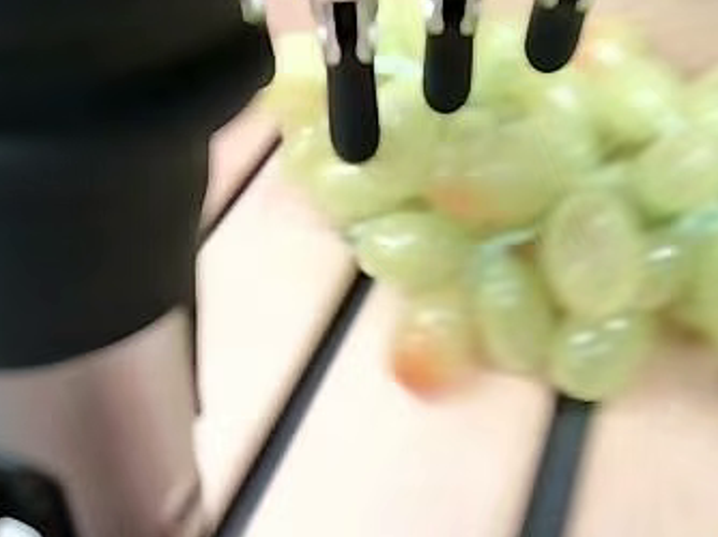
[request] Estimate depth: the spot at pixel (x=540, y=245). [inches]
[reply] ~6.2 inches
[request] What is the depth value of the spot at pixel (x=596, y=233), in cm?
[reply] ~14.7 centimetres
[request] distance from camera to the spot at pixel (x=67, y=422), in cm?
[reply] ~7.1 centimetres
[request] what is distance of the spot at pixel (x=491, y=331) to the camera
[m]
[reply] ~0.169 metres
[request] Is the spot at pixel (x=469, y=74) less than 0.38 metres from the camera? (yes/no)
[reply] Yes
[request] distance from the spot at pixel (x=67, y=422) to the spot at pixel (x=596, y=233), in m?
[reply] ~0.114 metres
